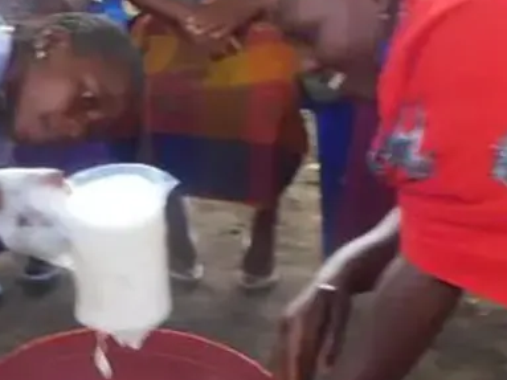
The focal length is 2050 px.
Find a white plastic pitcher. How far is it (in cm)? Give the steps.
Position in the image: (118, 249)
Endpoints: (115, 164), (123, 344)
Span in the image = √((123 − 115)² + (344 − 164)²) = 180 px
Physical span ≈ 19.7 cm
Depth = focal length × physical span / span in the image = 2050 × 19.7 / 180 = 224.4 cm
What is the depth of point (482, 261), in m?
2.216
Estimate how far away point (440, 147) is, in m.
2.167
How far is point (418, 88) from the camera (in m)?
2.168
